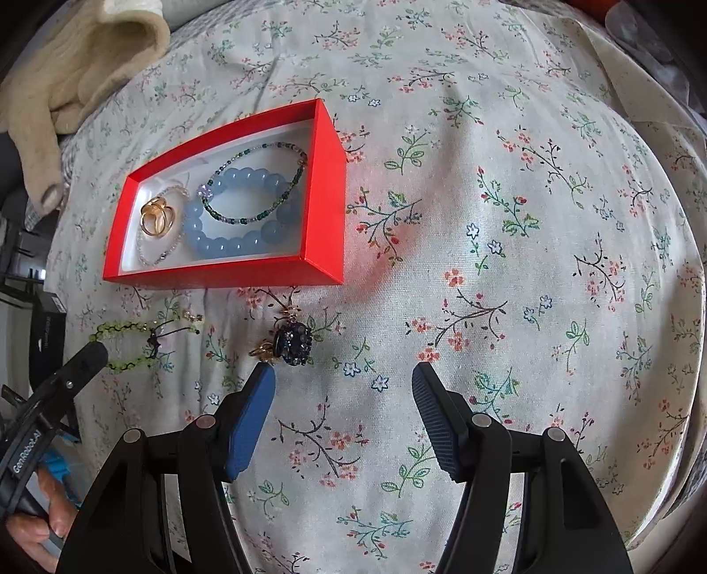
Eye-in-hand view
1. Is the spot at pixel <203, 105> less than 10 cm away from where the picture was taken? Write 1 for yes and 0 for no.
0
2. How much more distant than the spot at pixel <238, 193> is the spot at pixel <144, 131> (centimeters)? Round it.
13
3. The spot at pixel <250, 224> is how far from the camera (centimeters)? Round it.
13
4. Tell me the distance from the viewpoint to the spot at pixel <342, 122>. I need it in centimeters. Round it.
18
